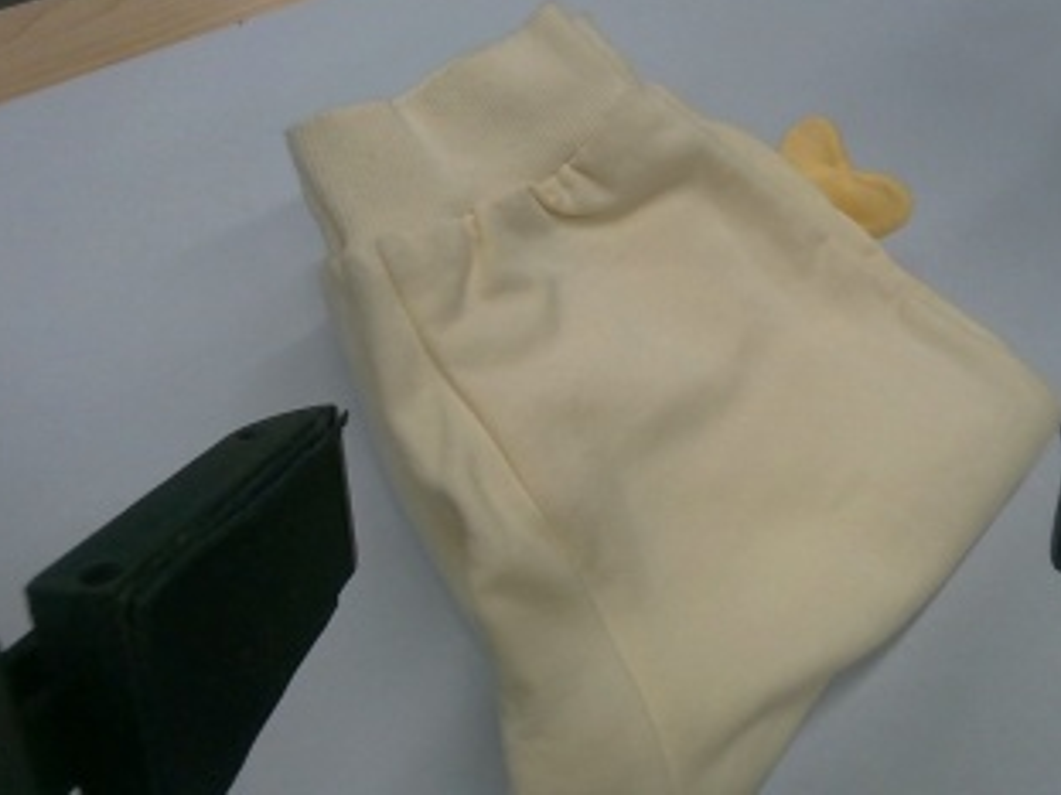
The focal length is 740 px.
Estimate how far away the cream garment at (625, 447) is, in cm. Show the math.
Real span ≈ 17.9 cm
Opposite edges: (290, 146), (858, 657)
Span in the image = √((858 - 290)² + (657 - 146)²) = 764 px
Depth = focal length · real span / span in the image = 740 · 17.9 / 764 = 17.3 cm
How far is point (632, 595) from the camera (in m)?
0.16
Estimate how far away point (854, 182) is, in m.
0.23
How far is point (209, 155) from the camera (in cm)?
26.1
